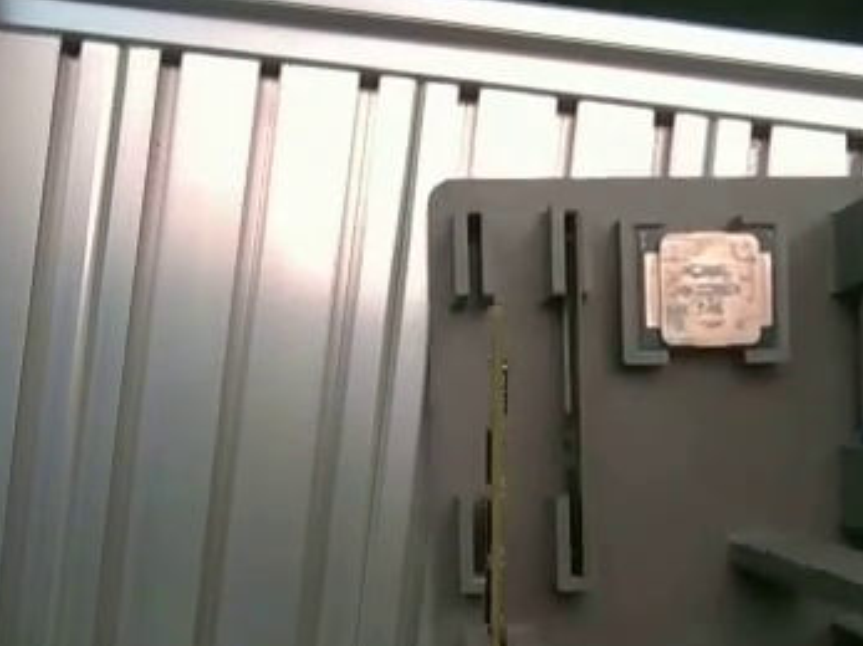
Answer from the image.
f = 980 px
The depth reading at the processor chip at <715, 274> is 36.9cm.
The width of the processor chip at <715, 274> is 4.3cm.
